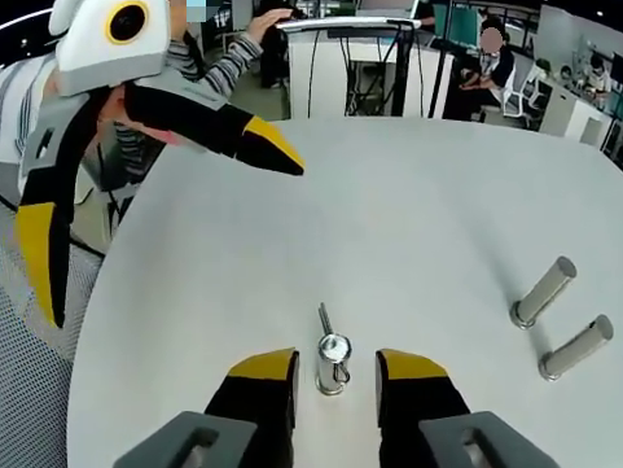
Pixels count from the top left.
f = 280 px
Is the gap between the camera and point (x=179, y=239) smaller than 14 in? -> yes
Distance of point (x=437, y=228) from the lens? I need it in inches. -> 9.6
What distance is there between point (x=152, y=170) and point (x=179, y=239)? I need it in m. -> 0.173
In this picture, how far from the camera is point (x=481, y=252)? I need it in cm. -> 22.0
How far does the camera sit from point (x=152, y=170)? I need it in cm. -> 34.1
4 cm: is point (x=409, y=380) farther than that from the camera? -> yes
